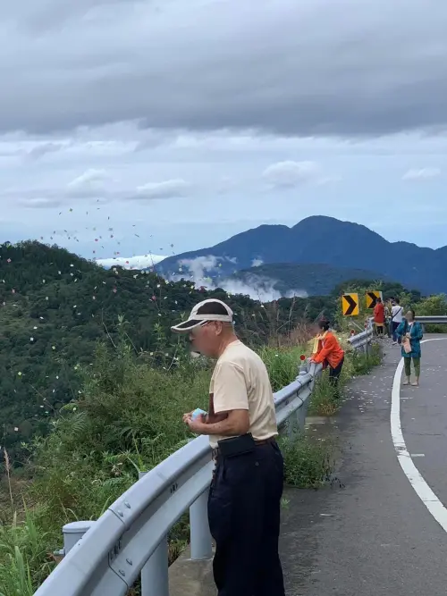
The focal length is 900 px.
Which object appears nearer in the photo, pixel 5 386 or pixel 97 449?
pixel 97 449

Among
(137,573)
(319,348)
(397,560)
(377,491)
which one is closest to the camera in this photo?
(137,573)

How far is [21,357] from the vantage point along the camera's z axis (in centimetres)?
5003

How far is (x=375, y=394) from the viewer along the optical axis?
17.6 m

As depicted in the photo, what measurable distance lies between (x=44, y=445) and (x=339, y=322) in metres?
24.6

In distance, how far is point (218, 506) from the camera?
4695mm

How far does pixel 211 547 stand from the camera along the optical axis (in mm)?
6199

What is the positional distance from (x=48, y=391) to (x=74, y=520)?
24.9 ft

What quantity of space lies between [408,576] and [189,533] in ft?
5.92

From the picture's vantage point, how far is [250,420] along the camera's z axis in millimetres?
4766

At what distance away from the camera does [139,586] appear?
578 cm

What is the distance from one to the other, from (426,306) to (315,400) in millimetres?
31541

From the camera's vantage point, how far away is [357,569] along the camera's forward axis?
242 inches

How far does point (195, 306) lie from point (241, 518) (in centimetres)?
115

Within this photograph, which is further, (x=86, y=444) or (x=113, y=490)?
(x=86, y=444)

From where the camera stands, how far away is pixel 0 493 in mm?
9344

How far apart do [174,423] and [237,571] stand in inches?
169

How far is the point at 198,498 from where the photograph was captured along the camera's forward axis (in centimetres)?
591

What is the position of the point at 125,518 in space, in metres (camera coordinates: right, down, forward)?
(-0.46, 1.04, 4.21)

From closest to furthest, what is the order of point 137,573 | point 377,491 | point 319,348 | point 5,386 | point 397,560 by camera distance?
point 137,573 → point 397,560 → point 377,491 → point 319,348 → point 5,386

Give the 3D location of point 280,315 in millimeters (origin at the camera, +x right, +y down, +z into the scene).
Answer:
(1148, 362, 18109)

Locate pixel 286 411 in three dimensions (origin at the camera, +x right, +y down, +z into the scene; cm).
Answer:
(67, 121, 953)
